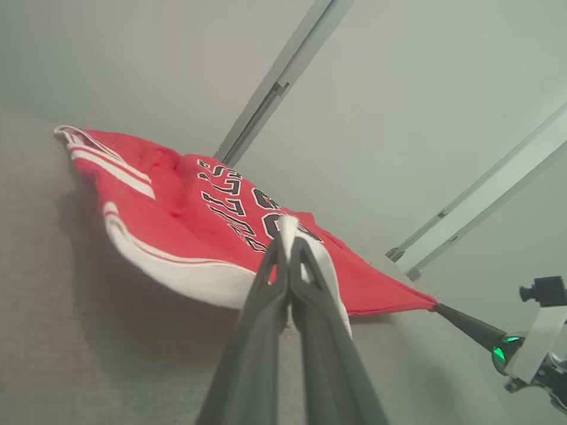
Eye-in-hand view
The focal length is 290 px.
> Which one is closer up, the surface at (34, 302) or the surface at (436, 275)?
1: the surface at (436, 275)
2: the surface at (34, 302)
2
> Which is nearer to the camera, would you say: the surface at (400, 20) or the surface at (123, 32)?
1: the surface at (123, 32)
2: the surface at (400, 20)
1
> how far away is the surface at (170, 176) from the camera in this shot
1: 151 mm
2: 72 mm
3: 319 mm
3
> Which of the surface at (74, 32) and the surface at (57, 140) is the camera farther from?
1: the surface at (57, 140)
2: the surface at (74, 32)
2
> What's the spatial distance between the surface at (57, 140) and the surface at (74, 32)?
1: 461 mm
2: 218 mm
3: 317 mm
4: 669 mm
3
